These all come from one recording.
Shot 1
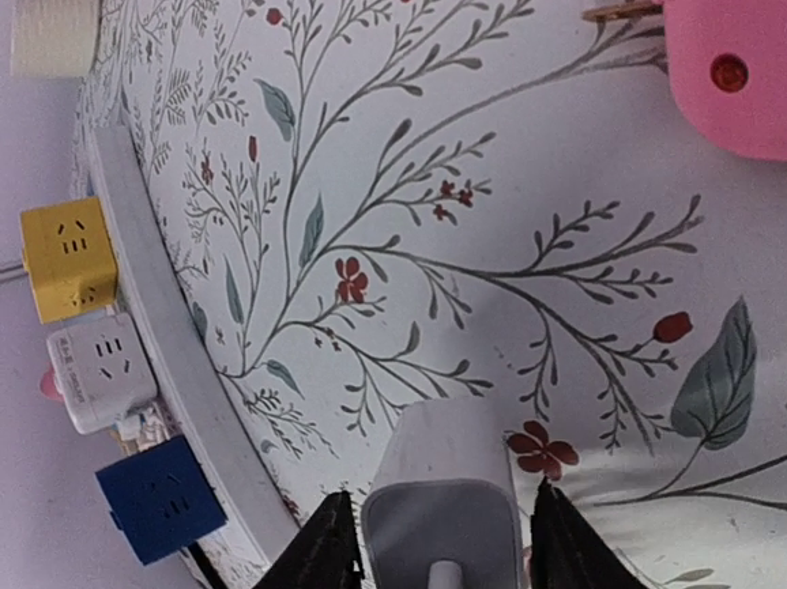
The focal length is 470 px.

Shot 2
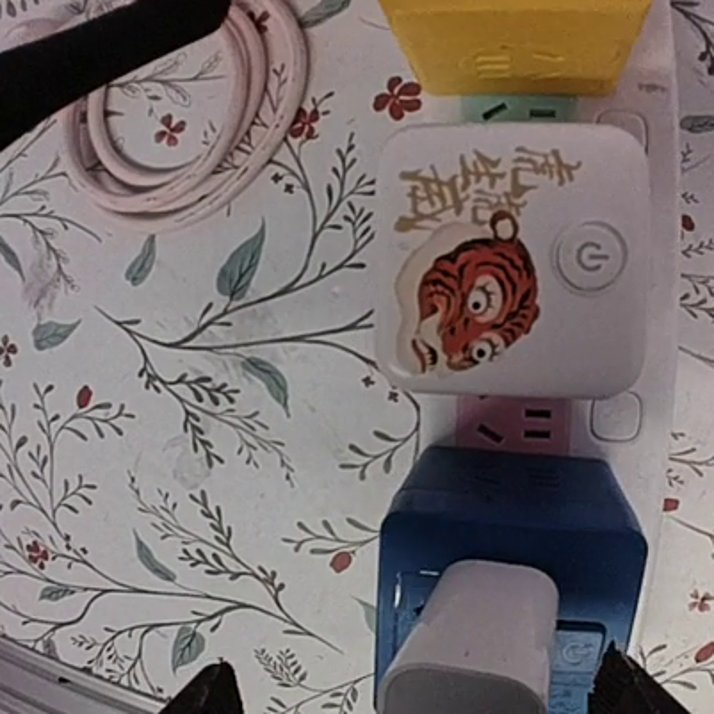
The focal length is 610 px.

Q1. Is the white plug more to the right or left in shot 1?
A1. left

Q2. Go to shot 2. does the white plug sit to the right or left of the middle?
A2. right

